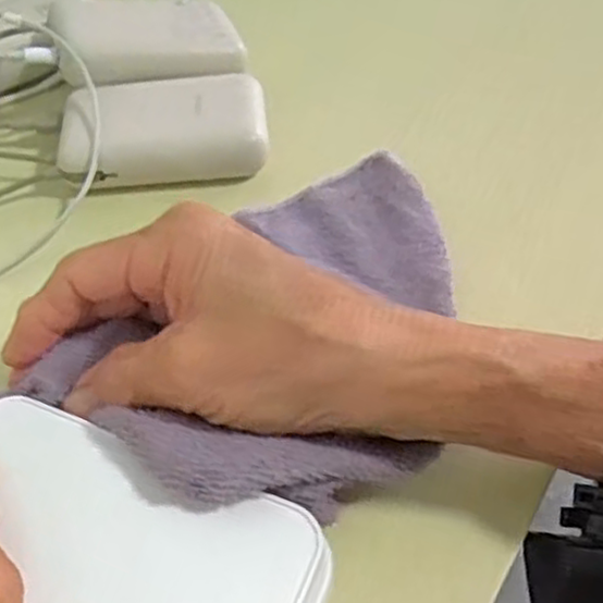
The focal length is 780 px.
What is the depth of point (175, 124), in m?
0.38
